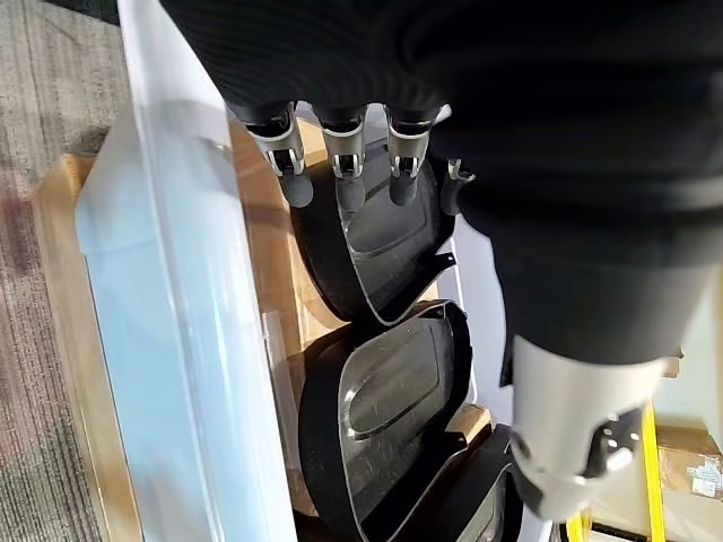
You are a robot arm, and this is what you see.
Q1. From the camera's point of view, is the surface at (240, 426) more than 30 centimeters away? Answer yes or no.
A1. no

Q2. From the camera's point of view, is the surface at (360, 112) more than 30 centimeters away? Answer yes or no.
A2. no

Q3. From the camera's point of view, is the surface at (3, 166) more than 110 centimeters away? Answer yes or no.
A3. no

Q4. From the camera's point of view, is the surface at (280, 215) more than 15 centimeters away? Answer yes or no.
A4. yes

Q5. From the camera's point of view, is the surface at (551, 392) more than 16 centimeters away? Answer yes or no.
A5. no

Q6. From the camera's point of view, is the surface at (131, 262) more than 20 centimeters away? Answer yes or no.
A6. yes

